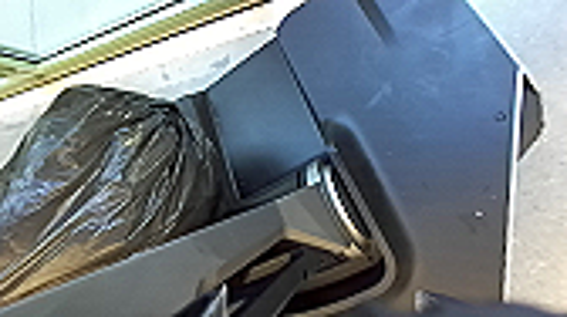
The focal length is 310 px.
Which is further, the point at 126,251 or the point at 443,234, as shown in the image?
the point at 443,234

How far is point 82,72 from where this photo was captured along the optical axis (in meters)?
0.997

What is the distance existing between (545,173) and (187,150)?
2.030 ft

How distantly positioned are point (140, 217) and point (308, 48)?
32.9cm

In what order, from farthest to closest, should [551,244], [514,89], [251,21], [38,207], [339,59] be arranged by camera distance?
[251,21] > [551,244] > [339,59] > [514,89] > [38,207]

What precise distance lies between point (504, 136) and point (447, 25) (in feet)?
0.515

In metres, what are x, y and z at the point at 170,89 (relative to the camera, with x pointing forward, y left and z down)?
(0.861, 0.317, -0.197)

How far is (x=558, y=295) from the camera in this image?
0.534 meters

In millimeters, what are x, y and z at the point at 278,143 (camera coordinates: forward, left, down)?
(500, 7, -26)

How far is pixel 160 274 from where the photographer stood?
16.8cm

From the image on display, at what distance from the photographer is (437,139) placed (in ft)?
1.228

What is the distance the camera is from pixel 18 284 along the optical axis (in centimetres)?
25.0

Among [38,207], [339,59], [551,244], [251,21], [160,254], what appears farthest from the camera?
[251,21]

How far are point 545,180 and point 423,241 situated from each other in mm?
364

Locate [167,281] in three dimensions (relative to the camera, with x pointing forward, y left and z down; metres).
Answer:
(0.170, 0.064, 0.069)

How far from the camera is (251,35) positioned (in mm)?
765

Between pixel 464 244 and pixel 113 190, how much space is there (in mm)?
381

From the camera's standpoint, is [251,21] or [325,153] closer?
[325,153]

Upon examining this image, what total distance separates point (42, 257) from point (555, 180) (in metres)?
0.750

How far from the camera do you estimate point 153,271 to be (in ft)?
0.543

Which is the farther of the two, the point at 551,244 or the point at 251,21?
the point at 251,21

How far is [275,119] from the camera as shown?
510 mm

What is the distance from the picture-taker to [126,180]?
0.300 meters
